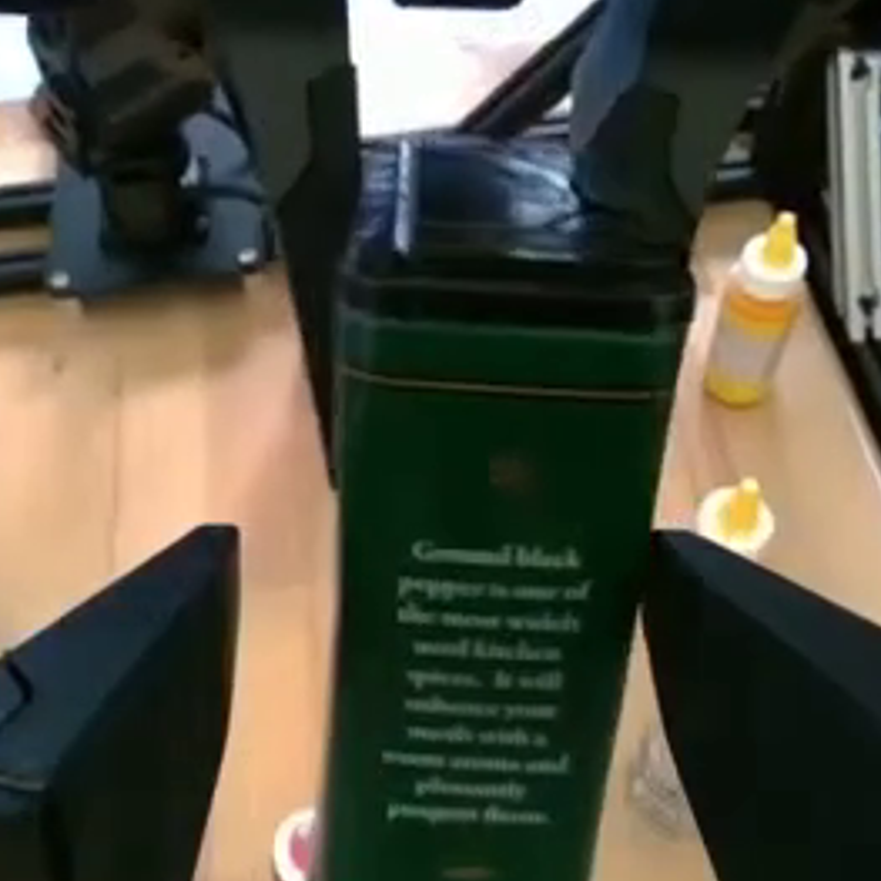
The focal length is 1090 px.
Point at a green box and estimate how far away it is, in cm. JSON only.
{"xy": [517, 309], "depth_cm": 9.3}
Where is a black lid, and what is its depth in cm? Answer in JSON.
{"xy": [480, 246], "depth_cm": 9.6}
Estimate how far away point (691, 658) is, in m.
0.093
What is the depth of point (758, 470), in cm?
52.6
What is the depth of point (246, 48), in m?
0.133
